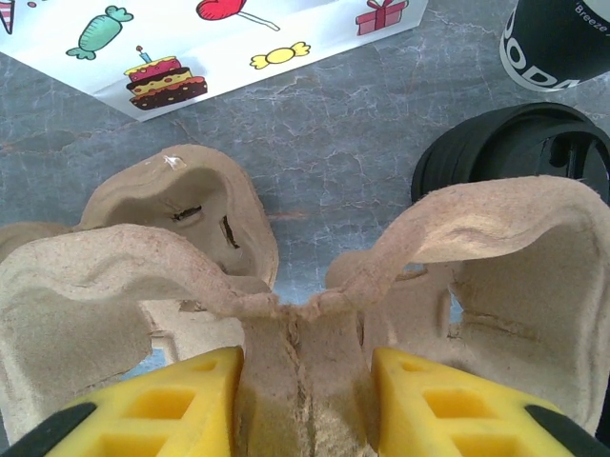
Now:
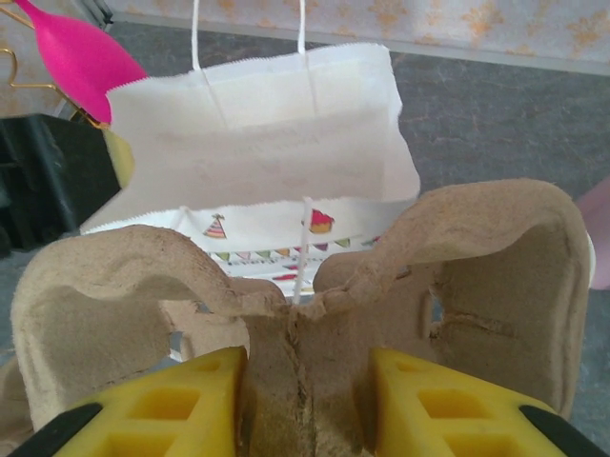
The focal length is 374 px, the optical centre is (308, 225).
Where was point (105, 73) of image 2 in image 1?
out of view
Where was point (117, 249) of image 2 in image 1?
moved
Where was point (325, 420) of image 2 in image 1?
moved
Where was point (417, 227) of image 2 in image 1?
moved
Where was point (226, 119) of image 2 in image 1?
out of view
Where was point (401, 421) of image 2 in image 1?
on the gripper
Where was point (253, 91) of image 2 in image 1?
out of view
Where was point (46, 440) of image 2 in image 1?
on the gripper
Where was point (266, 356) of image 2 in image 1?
moved
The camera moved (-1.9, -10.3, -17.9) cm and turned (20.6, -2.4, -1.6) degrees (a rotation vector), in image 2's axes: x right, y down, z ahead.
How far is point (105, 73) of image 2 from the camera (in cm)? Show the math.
Match in image 1: out of view, so can't triangulate
Estimated depth ≈ 38.1 cm
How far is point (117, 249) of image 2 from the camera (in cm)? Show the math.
Match in image 1: it moved, so can't triangulate
Estimated depth ≈ 8.6 cm
